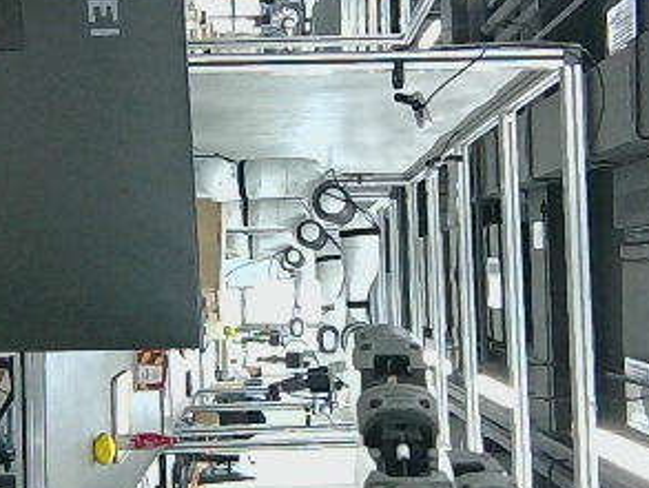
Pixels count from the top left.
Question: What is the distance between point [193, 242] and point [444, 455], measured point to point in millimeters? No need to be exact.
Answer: 497

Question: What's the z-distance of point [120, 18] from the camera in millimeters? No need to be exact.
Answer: 648

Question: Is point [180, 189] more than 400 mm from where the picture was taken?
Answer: yep

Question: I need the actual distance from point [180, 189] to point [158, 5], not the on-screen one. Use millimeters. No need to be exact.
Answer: 119

